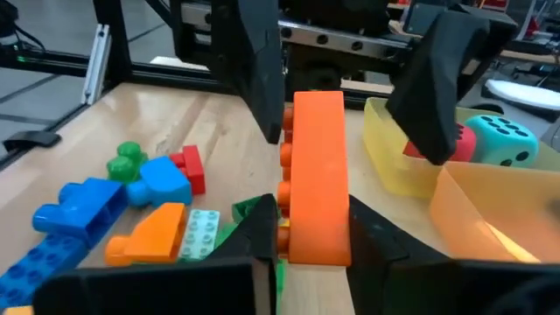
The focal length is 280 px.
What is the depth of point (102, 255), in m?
0.261
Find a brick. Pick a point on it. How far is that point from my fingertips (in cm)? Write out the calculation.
Where the fingertips would meet: at (309, 207), depth ≈ 10.9 cm
Brick: at (317, 189), depth ≈ 9.8 cm
Ahead = object depth − fingertip depth = 9.8 − 10.9 = -1.1 cm
Right of the fingertips ≈ 0.2 cm
Down from the fingertips ≈ -0.8 cm
Straight-line distance = √(ahead² + right² + down²) = √((-1.1)² + 0.2² + (-0.8)²) = 1.4 cm
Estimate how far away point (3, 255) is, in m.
0.250
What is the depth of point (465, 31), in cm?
14.0
